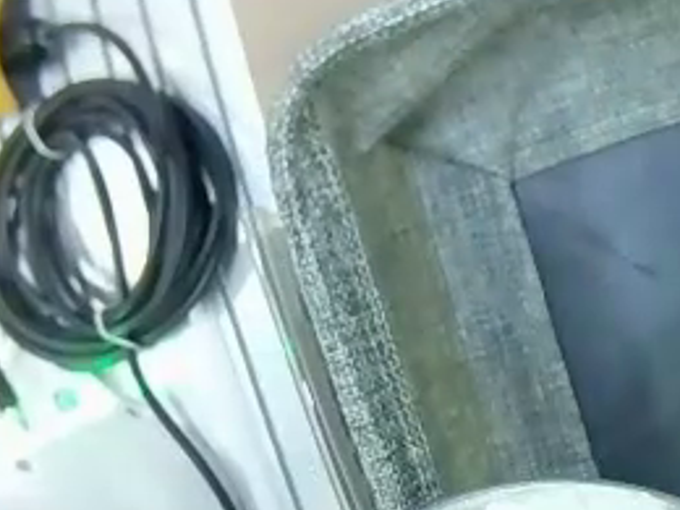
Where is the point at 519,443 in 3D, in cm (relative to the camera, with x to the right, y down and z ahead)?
(5.3, 5.7, 27.8)

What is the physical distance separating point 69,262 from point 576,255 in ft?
1.075

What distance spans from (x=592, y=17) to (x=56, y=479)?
33.3cm

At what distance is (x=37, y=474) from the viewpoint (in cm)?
44.1

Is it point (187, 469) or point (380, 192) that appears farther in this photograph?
point (187, 469)

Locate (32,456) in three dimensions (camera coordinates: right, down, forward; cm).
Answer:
(-15.7, 9.6, 45.5)

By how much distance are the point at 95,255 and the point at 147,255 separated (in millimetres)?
36

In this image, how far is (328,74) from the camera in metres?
0.213

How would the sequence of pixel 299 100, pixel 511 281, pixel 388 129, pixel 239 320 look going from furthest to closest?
pixel 239 320 > pixel 511 281 > pixel 388 129 > pixel 299 100

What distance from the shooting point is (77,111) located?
0.496 m

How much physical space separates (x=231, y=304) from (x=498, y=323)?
0.237 m

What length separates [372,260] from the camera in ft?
0.756

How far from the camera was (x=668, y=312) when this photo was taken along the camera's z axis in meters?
0.258

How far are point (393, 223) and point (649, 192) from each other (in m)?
0.072

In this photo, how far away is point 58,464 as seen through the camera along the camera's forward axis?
1.486ft

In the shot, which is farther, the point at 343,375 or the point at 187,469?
the point at 187,469

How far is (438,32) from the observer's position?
21.3 cm

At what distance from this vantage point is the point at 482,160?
0.269 metres

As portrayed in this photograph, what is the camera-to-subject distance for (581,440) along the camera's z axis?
0.274m

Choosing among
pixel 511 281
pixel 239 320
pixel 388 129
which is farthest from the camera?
pixel 239 320

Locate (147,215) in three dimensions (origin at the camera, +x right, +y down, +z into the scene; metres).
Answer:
(-0.100, -0.021, 0.488)

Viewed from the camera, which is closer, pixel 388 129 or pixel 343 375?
pixel 343 375

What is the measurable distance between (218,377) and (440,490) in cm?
27.9
